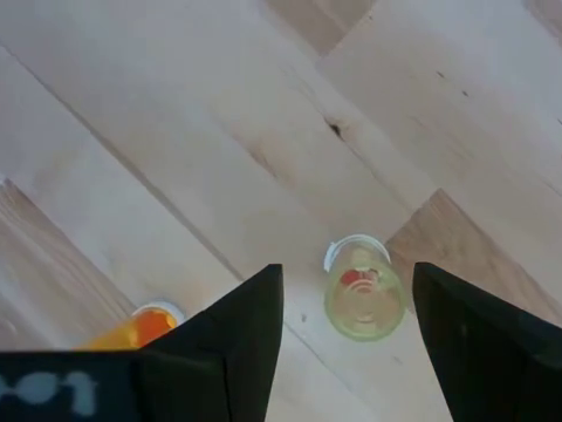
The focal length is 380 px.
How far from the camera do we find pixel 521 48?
0.479 ft

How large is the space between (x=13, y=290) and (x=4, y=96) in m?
0.090

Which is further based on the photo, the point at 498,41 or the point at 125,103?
the point at 125,103

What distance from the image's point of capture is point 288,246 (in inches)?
6.57

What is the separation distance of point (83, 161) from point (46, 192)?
2.4cm

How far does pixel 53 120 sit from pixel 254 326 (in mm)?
161

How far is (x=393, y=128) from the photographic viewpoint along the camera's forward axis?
157 millimetres

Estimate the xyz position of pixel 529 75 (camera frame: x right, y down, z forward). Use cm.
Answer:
(10.2, -5.6, 14.6)

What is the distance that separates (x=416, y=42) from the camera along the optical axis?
6.05 inches

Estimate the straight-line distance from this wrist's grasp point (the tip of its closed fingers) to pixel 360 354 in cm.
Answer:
7.1

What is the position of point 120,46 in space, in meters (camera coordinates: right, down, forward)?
(-0.071, -0.073, 0.177)

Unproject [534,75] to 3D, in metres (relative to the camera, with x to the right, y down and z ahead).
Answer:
(0.104, -0.056, 0.146)

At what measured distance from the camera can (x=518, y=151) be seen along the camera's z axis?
0.485 feet

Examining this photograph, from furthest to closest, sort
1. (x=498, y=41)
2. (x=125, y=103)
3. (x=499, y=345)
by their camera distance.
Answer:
(x=125, y=103) > (x=498, y=41) > (x=499, y=345)

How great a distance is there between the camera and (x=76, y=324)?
0.610ft

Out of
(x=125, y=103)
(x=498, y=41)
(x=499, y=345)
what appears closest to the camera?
(x=499, y=345)

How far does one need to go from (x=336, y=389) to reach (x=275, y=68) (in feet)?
0.469

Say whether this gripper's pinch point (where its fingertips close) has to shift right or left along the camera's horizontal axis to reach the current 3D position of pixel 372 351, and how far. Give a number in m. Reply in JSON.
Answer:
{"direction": "right", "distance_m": 0.019}

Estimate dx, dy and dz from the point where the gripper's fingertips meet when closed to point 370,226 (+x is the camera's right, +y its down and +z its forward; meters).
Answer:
(0.018, -0.013, 0.052)

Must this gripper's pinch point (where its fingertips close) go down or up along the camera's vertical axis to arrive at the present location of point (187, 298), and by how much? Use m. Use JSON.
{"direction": "down", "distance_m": 0.019}

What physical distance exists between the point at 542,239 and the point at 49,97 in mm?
226

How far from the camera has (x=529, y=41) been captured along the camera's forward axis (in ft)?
0.477

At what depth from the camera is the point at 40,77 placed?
0.604 feet

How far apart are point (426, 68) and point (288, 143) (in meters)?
0.066

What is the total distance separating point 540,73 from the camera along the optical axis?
145 mm

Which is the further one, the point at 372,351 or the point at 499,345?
the point at 372,351
